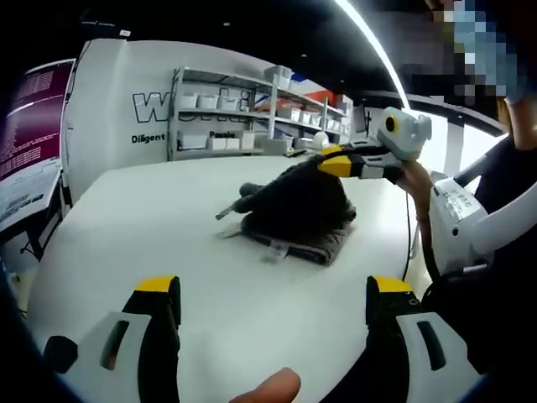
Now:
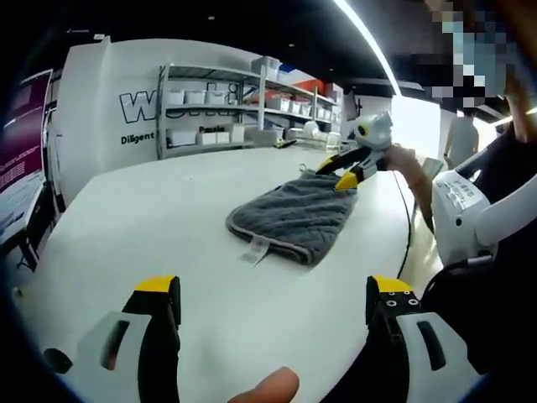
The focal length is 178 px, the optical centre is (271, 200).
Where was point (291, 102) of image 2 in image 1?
[302, 112]
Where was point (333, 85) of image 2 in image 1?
[343, 96]
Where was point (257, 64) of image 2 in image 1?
[269, 72]
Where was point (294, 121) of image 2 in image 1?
[304, 131]
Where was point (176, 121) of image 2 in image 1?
[188, 124]
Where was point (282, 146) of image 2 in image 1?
[292, 155]
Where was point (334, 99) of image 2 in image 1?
[343, 111]
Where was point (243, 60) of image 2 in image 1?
[256, 68]
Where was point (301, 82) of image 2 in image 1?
[312, 93]
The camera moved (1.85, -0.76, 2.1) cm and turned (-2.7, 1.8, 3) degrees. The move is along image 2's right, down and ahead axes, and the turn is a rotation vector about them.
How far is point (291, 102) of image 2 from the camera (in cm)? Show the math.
Same point in image 1: (302, 112)
Lens distortion: too large to triangulate
Depth ≈ 311.4 cm
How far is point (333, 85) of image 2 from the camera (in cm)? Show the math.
Same point in image 1: (343, 96)
Lens distortion: too large to triangulate
Depth ≈ 441.5 cm
